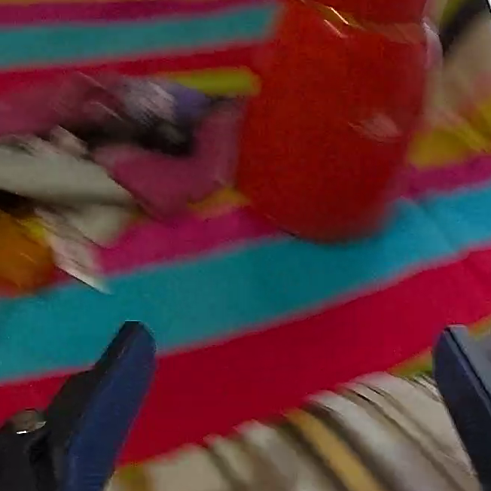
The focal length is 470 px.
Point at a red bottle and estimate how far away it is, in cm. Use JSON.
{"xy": [335, 114], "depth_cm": 27.9}
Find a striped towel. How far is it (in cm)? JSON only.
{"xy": [8, 1], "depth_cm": 47.3}
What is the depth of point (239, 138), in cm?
35.7
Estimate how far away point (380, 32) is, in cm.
25.7
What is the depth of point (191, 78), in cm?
50.4
